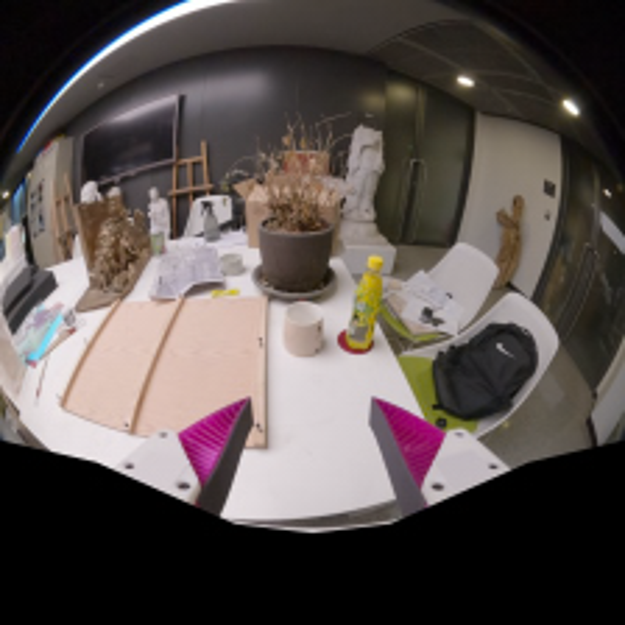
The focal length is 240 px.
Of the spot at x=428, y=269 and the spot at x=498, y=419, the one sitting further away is the spot at x=428, y=269.
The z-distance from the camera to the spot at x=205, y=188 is 2.18 m.
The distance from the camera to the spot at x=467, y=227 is 3.30 m.
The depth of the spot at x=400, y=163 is 2.66 m.
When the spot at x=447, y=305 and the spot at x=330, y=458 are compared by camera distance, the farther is the spot at x=447, y=305.
